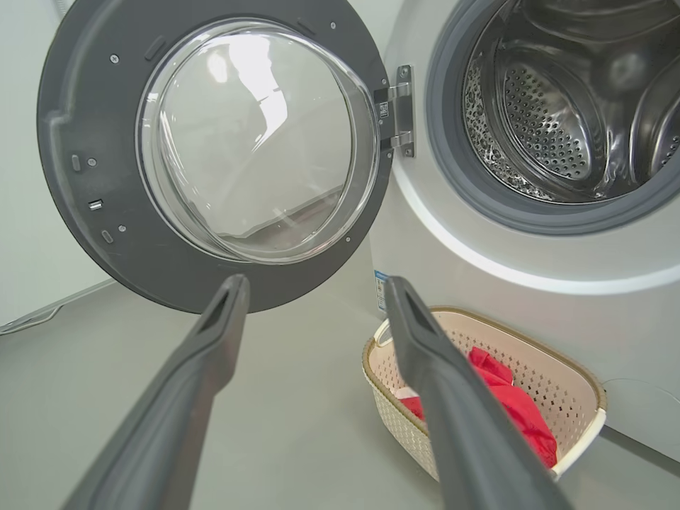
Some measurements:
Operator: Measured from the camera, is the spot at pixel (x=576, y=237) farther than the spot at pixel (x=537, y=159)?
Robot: nope
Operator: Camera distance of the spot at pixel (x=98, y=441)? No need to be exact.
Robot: approx. 22 inches
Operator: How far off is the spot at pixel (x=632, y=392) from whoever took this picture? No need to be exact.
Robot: approx. 18 inches
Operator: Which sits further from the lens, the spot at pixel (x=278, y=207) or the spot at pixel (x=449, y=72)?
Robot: the spot at pixel (x=449, y=72)
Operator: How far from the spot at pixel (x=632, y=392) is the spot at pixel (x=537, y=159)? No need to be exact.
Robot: approx. 18 inches
